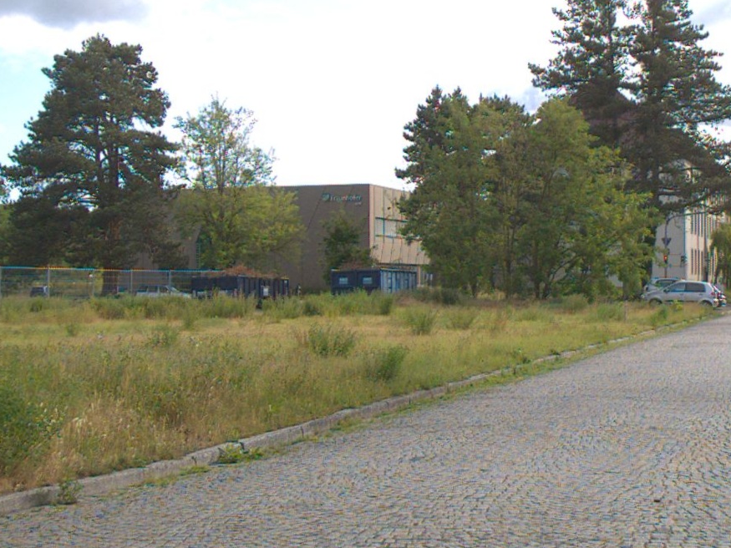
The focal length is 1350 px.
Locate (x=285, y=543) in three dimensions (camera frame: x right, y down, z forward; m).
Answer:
(-0.48, 1.55, 8.16)

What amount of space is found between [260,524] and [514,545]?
176 centimetres

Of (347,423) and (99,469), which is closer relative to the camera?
(99,469)

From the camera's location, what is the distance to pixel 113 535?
8.65 metres

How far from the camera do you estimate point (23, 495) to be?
10.1 metres

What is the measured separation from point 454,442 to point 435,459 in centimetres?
135

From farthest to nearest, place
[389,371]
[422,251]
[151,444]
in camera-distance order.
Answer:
[422,251]
[389,371]
[151,444]

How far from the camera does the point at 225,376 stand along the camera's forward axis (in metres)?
15.4

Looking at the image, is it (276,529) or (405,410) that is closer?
(276,529)

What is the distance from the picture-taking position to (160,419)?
13.8m

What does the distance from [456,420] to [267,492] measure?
206 inches

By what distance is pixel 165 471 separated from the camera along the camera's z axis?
1183cm

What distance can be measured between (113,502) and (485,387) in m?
11.7

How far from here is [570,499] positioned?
31.9ft

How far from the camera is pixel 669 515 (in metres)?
9.06

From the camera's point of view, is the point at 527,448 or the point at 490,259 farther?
the point at 490,259

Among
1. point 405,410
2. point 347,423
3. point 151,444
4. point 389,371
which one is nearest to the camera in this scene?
point 151,444

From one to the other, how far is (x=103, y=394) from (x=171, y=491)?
414 cm

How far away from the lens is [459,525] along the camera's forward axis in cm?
866

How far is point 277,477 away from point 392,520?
8.63 feet

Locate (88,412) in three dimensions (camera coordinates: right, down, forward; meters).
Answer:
(-2.57, 1.22, 12.65)

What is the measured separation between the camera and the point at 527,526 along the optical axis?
334 inches

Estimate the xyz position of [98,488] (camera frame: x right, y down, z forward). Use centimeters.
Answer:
(-212, 163, 1086)
